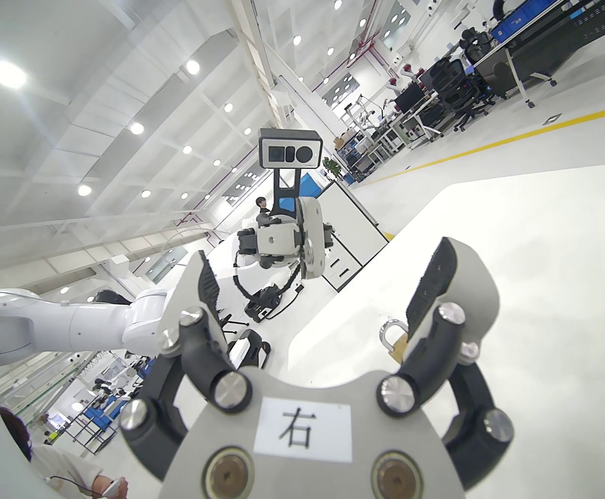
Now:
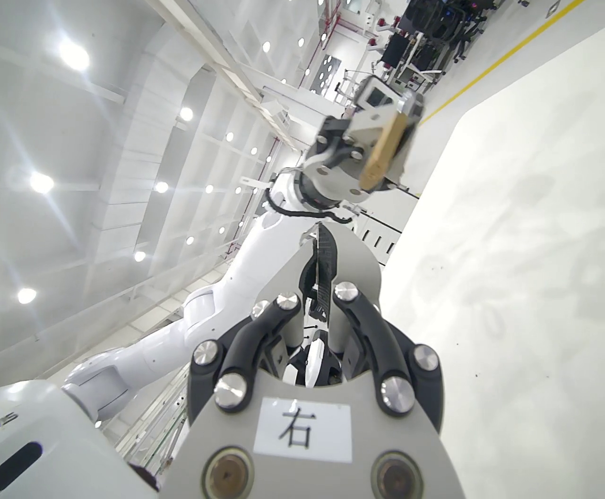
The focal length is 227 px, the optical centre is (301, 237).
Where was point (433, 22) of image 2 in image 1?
[449, 88]
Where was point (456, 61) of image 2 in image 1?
[456, 130]
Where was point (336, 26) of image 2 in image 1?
[367, 51]
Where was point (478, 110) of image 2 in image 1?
[464, 186]
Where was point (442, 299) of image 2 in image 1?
[380, 346]
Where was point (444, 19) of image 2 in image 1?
[460, 89]
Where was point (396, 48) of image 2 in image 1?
[411, 97]
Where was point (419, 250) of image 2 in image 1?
[372, 291]
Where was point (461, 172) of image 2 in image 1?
[432, 235]
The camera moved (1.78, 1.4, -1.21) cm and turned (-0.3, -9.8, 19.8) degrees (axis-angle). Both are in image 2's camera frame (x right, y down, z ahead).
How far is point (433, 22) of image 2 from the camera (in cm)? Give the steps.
Match in image 1: (449, 88)
Lens distortion: too large to triangulate
Estimated depth ≈ 316.6 cm
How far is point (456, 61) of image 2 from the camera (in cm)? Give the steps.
Match in image 1: (456, 130)
Lens distortion: too large to triangulate
Estimated depth ≈ 343.1 cm
